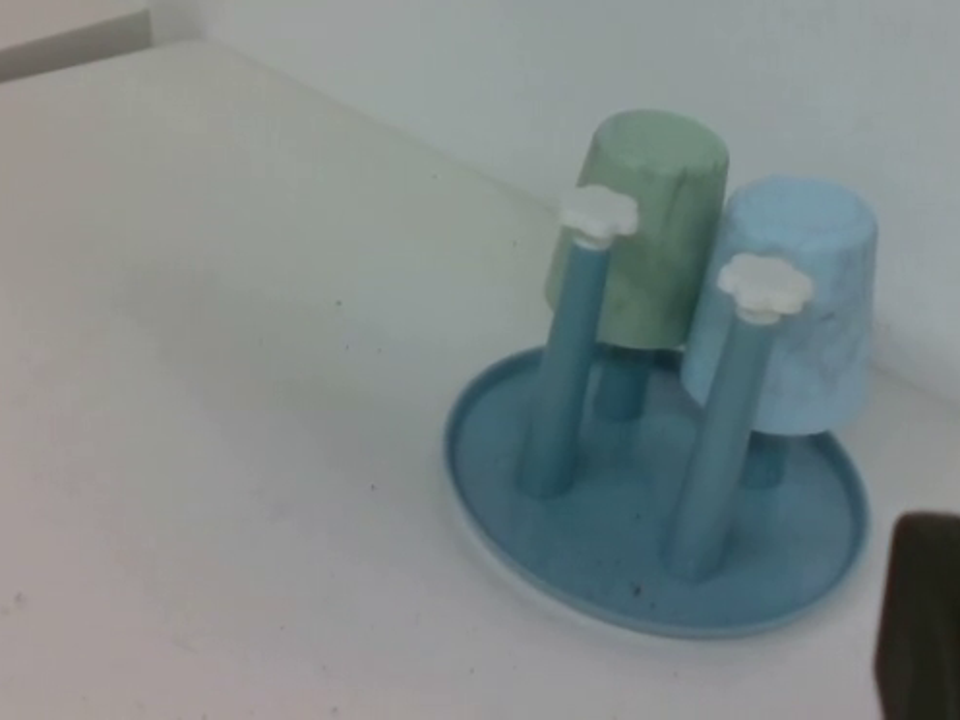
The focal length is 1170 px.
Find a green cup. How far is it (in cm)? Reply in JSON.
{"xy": [657, 157], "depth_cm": 43.6}
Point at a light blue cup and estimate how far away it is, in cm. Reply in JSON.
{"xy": [815, 225], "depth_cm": 40.7}
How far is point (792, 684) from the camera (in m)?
0.426
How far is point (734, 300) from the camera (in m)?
0.395
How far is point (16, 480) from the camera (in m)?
0.460
